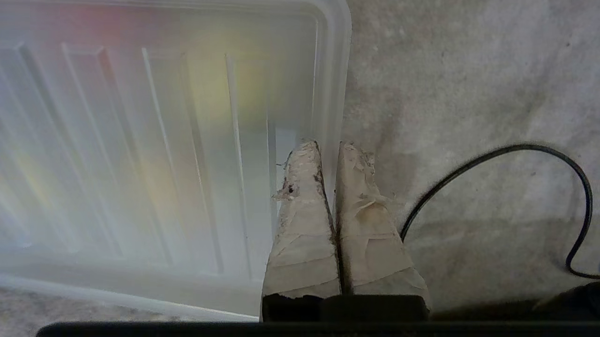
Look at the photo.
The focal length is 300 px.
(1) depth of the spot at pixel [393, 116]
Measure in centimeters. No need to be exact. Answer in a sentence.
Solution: The spot at pixel [393, 116] is at a depth of 29cm.
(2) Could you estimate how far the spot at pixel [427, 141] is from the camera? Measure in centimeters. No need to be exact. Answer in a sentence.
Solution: The estimated depth of the spot at pixel [427, 141] from the camera is 31cm.
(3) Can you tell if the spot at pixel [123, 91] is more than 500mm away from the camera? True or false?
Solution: False
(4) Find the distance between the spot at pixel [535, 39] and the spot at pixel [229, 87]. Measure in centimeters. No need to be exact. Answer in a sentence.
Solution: The Euclidean distance from the spot at pixel [535, 39] to the spot at pixel [229, 87] measures 28cm.
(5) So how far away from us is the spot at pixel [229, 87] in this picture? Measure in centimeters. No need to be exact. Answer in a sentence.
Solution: Measured from the camera, the spot at pixel [229, 87] is 26cm away.
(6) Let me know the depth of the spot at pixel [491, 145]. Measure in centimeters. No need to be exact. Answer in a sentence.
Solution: The camera sees the spot at pixel [491, 145] at a depth of 33cm.
